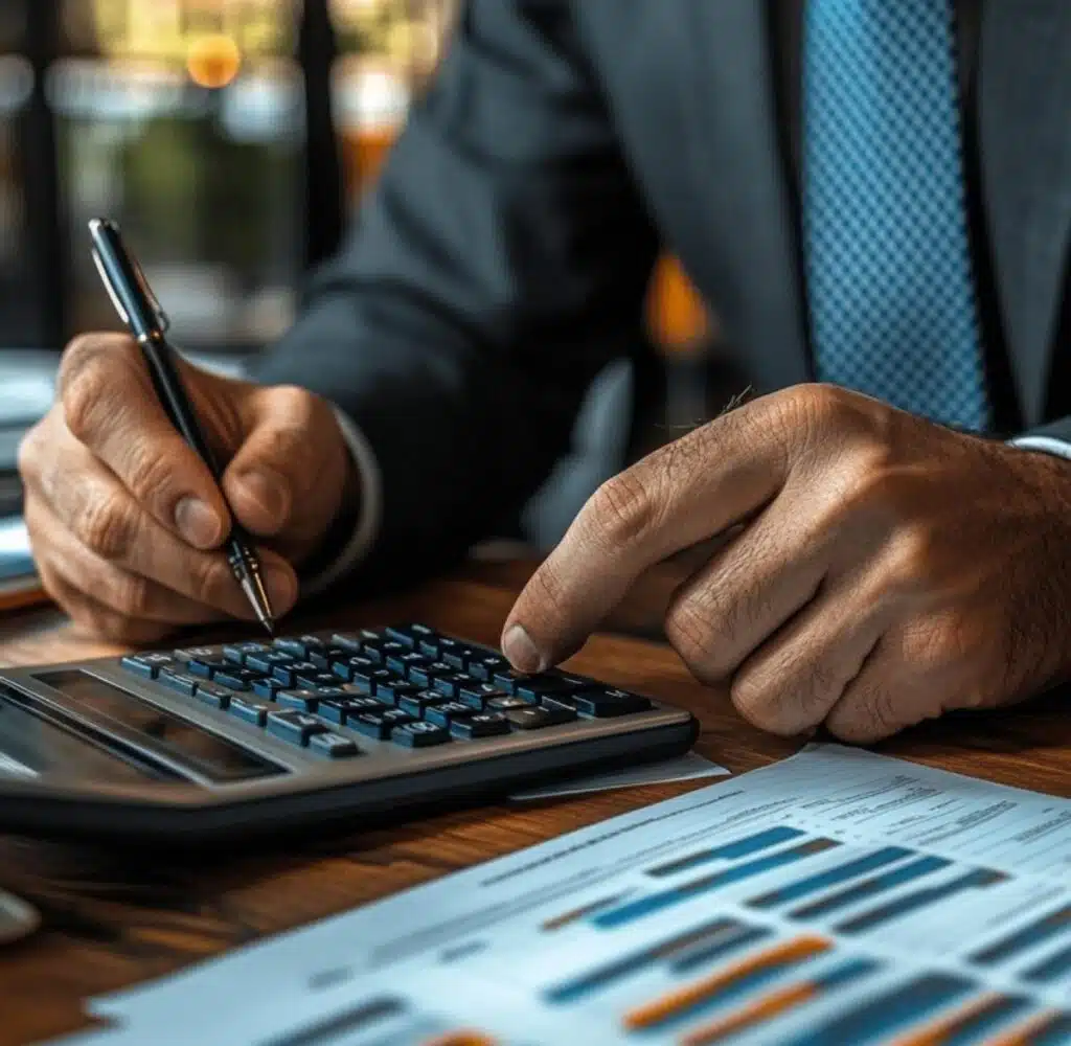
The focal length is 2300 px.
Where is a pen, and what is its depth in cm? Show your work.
Location: (169, 385)
Opposite edges: (98, 219), (272, 630)
Span in the image = √((272 - 98)² + (630 - 219)²) = 446 px
Actual span ≈ 13.5 cm
Depth = focal length × actual span / span in the image = 2300 × 13.5 / 446 = 69.6 cm
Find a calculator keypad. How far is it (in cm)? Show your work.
Location: (377, 687)
Opposite edges: (120, 662), (647, 705)
Span in the image = √((647 - 120)² + (705 - 662)²) = 529 px
Actual span ≈ 12.9 cm
Depth = focal length × actual span / span in the image = 2300 × 12.9 / 529 = 56.1 cm
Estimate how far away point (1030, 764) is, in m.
0.564
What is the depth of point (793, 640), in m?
0.569
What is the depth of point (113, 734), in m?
0.524
